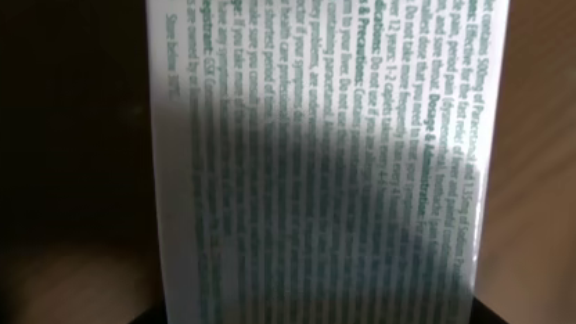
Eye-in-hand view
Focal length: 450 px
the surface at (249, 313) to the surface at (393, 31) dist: 5.0 centimeters
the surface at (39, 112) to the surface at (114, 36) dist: 3.2 centimeters
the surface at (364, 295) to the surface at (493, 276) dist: 13.4 centimeters
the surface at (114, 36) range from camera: 14.1 centimeters
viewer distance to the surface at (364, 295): 7.4 centimeters
